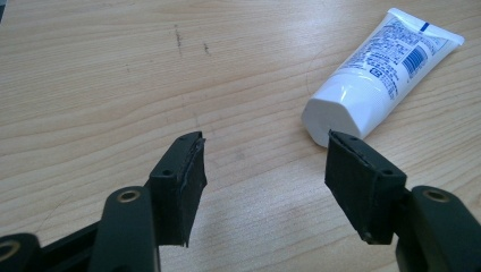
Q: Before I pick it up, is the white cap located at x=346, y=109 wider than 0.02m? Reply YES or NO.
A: YES
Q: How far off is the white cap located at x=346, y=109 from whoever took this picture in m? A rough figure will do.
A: 0.12m
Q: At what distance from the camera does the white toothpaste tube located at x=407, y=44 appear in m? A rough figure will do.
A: 0.16m
